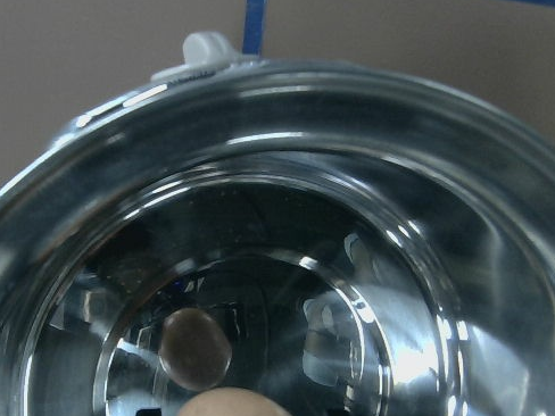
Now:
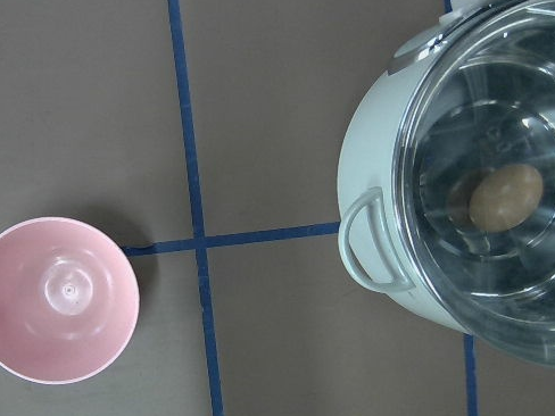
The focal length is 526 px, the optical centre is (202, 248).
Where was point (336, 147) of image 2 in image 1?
hidden
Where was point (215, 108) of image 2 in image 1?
out of view
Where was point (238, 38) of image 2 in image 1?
out of view
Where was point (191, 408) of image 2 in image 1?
out of view
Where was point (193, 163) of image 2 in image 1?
out of view
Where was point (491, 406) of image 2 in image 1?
out of view
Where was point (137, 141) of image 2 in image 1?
out of view
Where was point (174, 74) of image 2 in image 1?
out of view
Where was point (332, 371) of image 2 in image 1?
out of view
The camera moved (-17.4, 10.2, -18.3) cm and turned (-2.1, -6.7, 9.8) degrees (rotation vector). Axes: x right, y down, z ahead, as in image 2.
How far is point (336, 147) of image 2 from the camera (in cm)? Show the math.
Match in image 1: hidden, so can't triangulate
Depth by eye ~ 46.6 cm
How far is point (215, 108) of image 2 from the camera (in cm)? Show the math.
Match in image 1: out of view, so can't triangulate
Depth by eye ~ 46.0 cm
